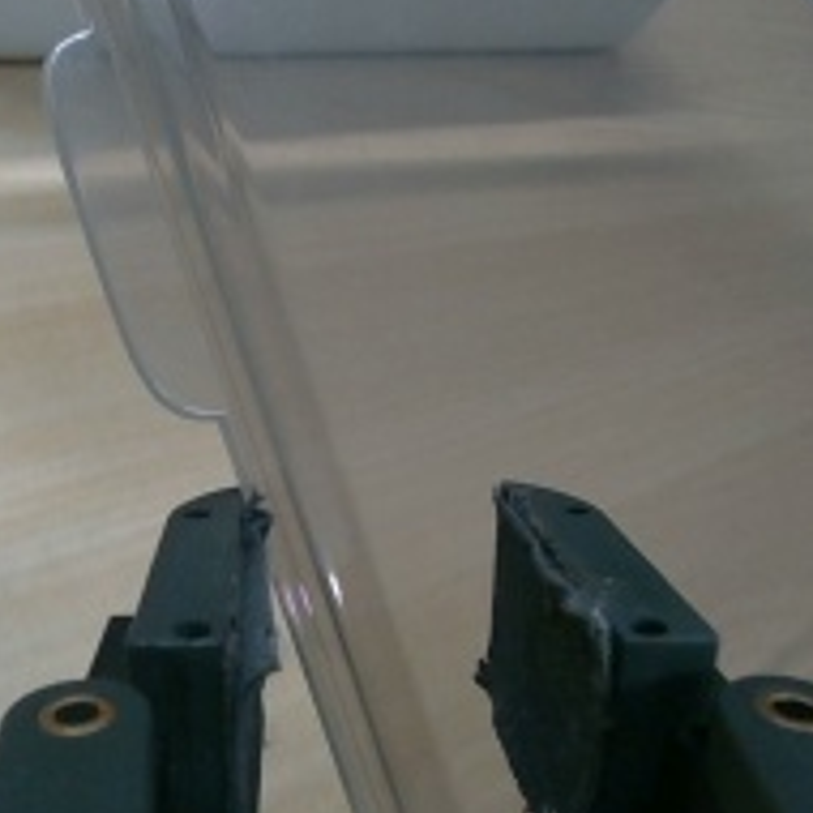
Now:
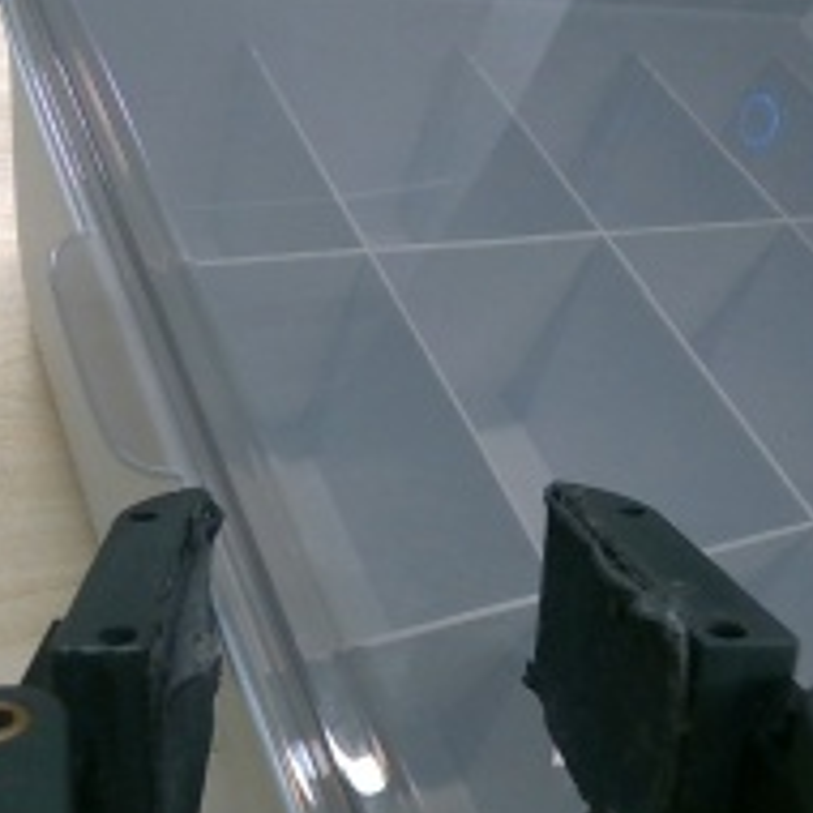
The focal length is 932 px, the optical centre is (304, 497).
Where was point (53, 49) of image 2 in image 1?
out of view
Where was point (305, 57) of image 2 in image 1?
out of view
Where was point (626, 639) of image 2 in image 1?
on the gripper
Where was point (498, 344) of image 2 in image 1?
out of view
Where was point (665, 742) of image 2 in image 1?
on the gripper
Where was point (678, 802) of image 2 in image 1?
on the gripper
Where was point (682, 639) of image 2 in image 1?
on the gripper
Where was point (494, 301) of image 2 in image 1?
out of view
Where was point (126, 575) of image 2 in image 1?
on the gripper
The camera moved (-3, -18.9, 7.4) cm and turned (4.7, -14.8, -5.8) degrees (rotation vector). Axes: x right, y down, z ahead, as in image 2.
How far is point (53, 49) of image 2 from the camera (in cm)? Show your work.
In image 1: out of view, so can't triangulate
Depth ≈ 15.9 cm
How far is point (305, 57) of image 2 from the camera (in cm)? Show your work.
In image 1: out of view, so can't triangulate
Depth ≈ 19.8 cm
